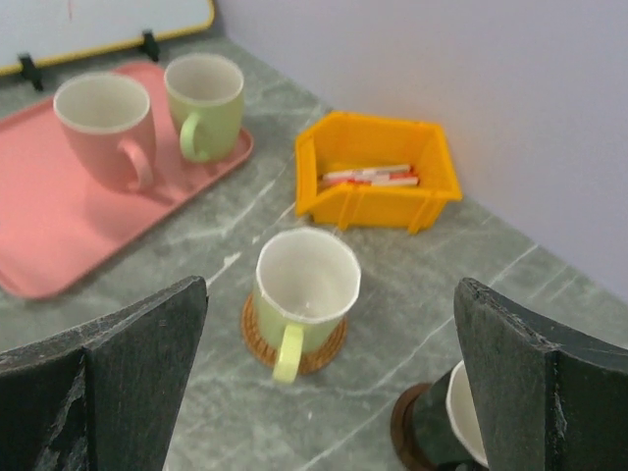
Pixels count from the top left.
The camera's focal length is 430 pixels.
**From the camera's perspective, if the gripper moves sideways to knock the pale green cup seen at (204, 78) aside, is the gripper side farthest from the pale green cup seen at (204, 78) its left or right?**
right

**Which thirds line could the pink tray seen at (68, 225) reach without crossing the centre of the frame: right or left?**
left

**If a tool sweeps the pale pink cup seen at (103, 100) rightward in the camera image, does the pale pink cup seen at (103, 100) get closer to the pale green cup seen at (204, 78)?**
yes

